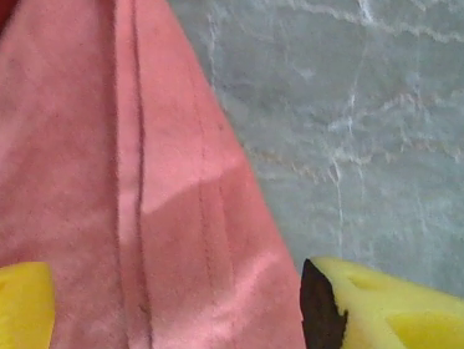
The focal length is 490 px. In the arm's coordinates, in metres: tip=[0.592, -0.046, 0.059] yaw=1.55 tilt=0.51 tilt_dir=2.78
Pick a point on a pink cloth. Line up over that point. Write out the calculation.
Pink cloth: at (103, 170)
Where the gripper would land: (150, 238)
Offset right in the picture ≈ -0.011 m
Offset up in the picture ≈ 0.019 m
Picture right, in the arm's axes = (cos(yaw), sin(yaw)) = (cos(1.55), sin(1.55)) = (0.021, 1.000)
Picture up, in the arm's axes = (-sin(yaw), cos(yaw)) = (-1.000, 0.021)
Move = offset right · picture right + offset up · picture up = -0.011 · (0.021, 1.000) + 0.019 · (-1.000, 0.021) = (-0.019, -0.011) m
New position = tip + move = (0.592, -0.046) + (-0.019, -0.011) = (0.573, -0.057) m
Distance to move = √((-0.019)² + (-0.011)²) = 0.022 m
Already lined up (within 0.02 m)? 0.022 ≥ 0.02, so no
